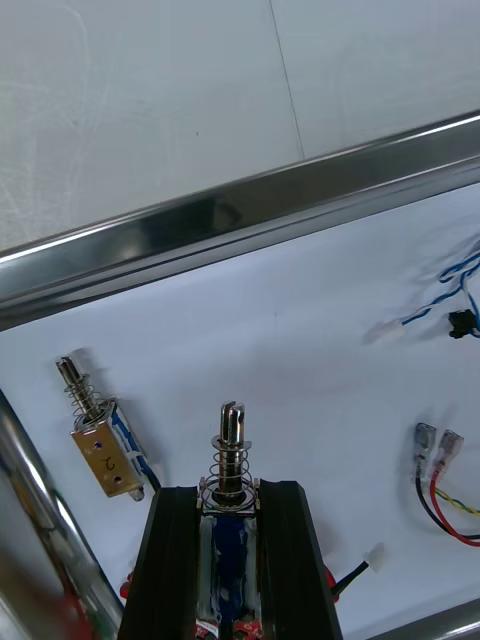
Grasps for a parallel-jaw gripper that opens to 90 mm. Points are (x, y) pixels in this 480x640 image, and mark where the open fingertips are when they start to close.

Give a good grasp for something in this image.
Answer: [[61, 451], [155, 410]]

